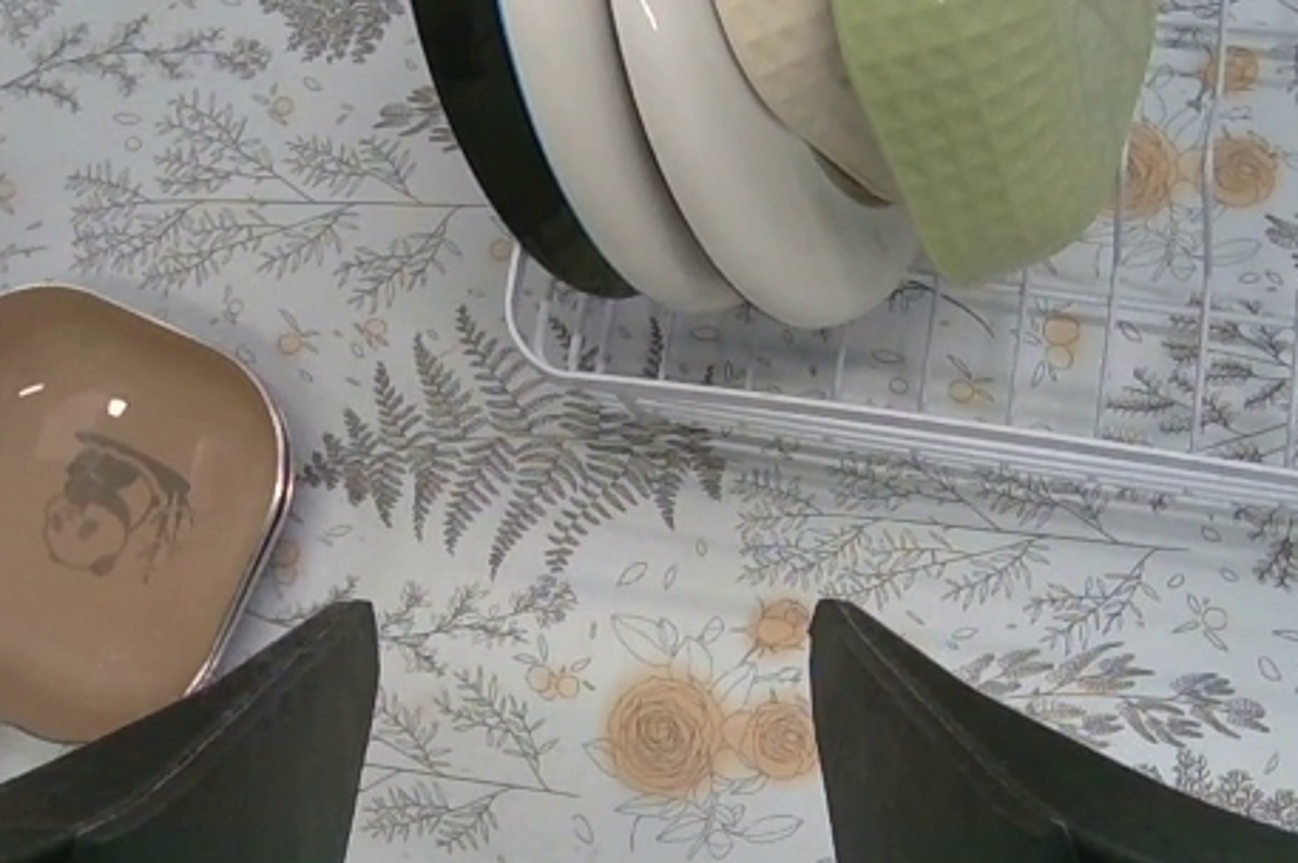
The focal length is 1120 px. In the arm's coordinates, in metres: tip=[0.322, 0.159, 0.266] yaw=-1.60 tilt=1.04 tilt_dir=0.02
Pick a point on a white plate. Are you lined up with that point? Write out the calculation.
White plate: pixel (816, 256)
Going straight down, the gripper lands at: (665, 657)
Offset right in the picture ~ 0.047 m
Offset up in the picture ~ 0.108 m
Picture right, in the arm's axes = (cos(yaw), sin(yaw)) = (cos(-1.60), sin(-1.60)) = (-0.029, -1.000)
Picture up, in the arm's axes = (-sin(yaw), cos(yaw)) = (1.000, -0.029)
Move = offset right * picture right + offset up * picture up = 0.047 * (-0.029, -1.000) + 0.108 * (1.000, -0.029) = (0.107, -0.050) m
Goal = tip + move = (0.322, 0.159) + (0.107, -0.050) = (0.429, 0.109) m
Length of the move = sqrt(0.107**2 + (-0.050)**2) = 0.118 m
Lined up (within 0.02 m)? 0.118 >= 0.02, so no
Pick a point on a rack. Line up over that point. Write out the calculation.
Rack: pixel (1276, 327)
Going straight down, the gripper lands at: (665, 657)
Offset right in the picture ~ 0.220 m
Offset up in the picture ~ 0.116 m
Picture right, in the arm's axes = (cos(yaw), sin(yaw)) = (cos(-1.60), sin(-1.60)) = (-0.029, -1.000)
Picture up, in the arm's axes = (-sin(yaw), cos(yaw)) = (1.000, -0.029)
Move = offset right * picture right + offset up * picture up = 0.220 * (-0.029, -1.000) + 0.116 * (1.000, -0.029) = (0.110, -0.223) m
Goal = tip + move = (0.322, 0.159) + (0.110, -0.223) = (0.432, -0.064) m
Length of the move = sqrt(0.110**2 + (-0.223)**2) = 0.249 m
Lined up before moving (within 0.02 m)? 0.249 >= 0.02, so no
